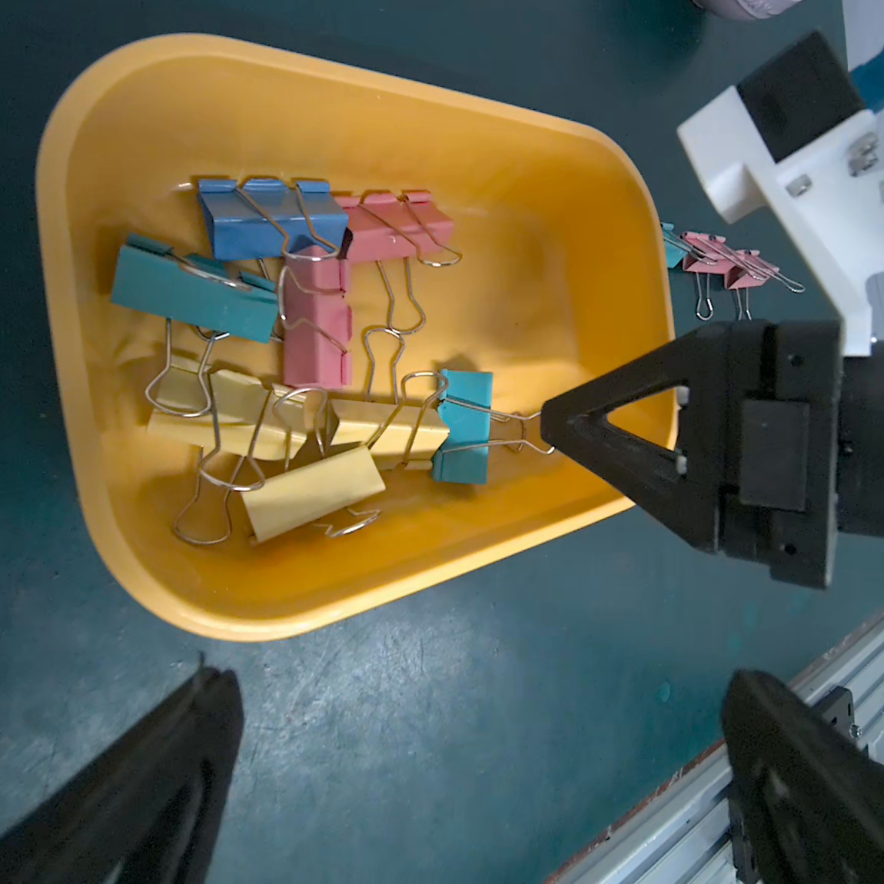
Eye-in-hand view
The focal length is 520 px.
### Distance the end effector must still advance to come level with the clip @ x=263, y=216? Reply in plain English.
About 0.139 meters.

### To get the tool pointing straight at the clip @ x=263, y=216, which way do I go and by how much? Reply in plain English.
Move the gripper 0.082 meters left and 0.061 meters up.

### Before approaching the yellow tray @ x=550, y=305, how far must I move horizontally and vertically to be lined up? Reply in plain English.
Approximately 0.037 meters right and 0.005 meters up.

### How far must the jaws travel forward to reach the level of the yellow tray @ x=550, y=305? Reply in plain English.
About 0.222 meters, forward only.

